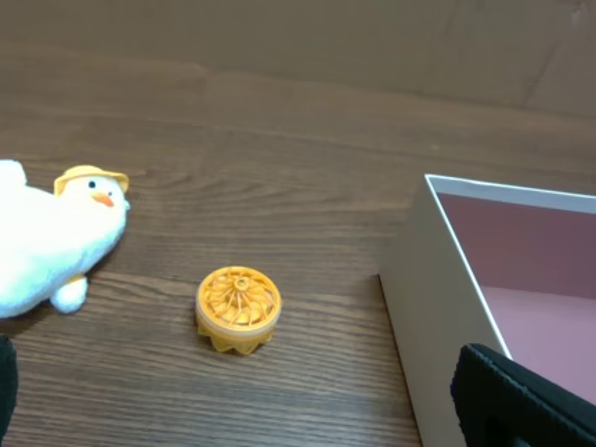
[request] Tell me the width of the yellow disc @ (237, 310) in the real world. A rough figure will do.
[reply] 49 mm.
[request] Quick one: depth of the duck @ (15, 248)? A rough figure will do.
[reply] 237 mm.
